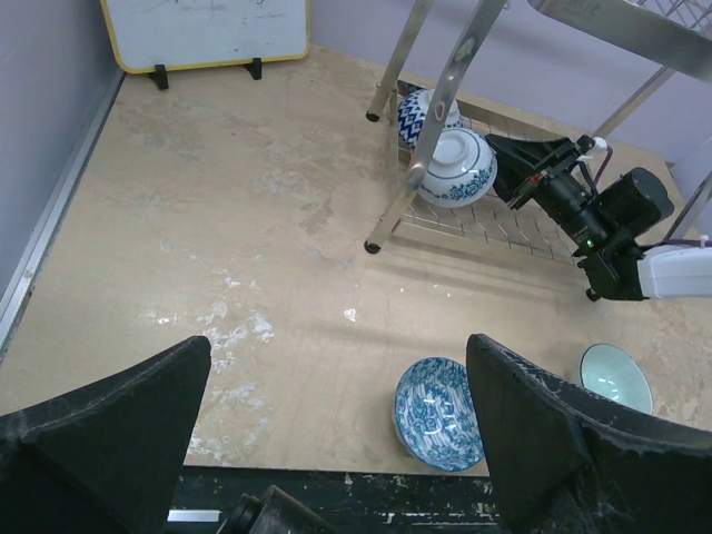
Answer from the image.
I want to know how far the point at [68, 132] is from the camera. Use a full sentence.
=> The point at [68, 132] sits 527mm from the camera.
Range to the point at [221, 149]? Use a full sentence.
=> From the lens, the point at [221, 149] is about 597mm away.
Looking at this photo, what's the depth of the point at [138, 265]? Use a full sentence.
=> The distance between the camera and the point at [138, 265] comes out to 483mm.
